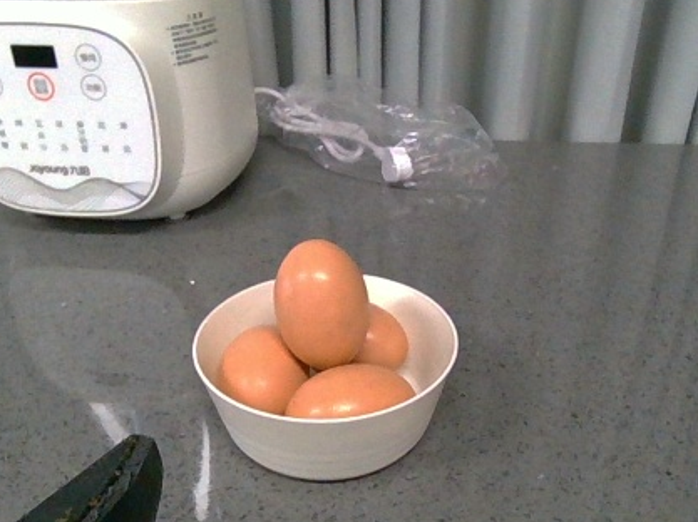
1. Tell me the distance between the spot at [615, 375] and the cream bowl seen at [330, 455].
Around 171 millimeters, point to point.
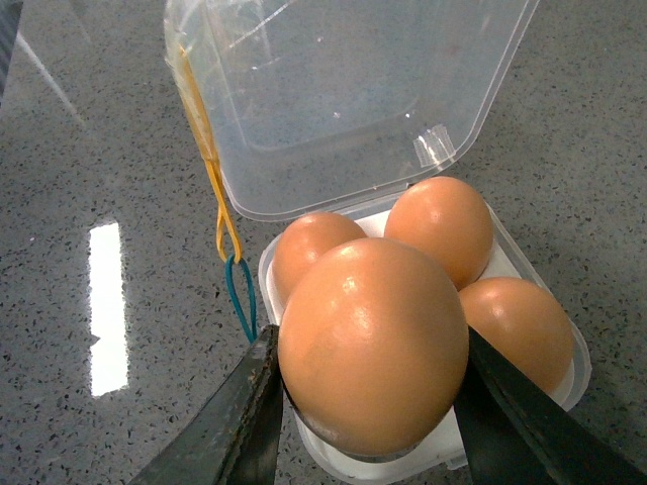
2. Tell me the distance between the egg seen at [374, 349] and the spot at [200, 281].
Around 145 millimeters, point to point.
